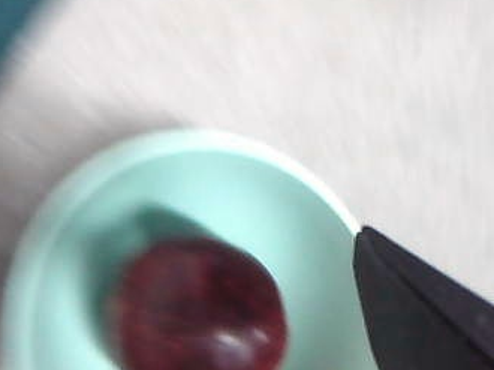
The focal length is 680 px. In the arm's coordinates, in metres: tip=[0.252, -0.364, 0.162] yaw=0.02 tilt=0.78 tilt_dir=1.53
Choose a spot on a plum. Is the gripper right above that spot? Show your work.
Plum: pixel (201, 328)
Spot straight below the gripper: (155, 306)
Error right in the image ≈ 0.014 m
Error up in the image ≈ -0.006 m
Image right, in the arm's axes = (cos(yaw), sin(yaw)) = (cos(0.02), sin(0.02)) = (1.000, 0.020)
Image up, in the arm's axes = (-sin(yaw), cos(yaw)) = (-0.020, 1.000)
Move = error right × image right + error up × image up = 0.014 × (1.000, 0.020) + (-0.006) × (-0.020, 1.000) = (0.014, -0.006) m
Target = tip + move = (0.252, -0.364) + (0.014, -0.006) = (0.266, -0.370) m
Length of the move = √(0.014² + (-0.006)²) = 0.015 m
Lined up (within 0.02 m)? 0.015 < 0.02, so yes
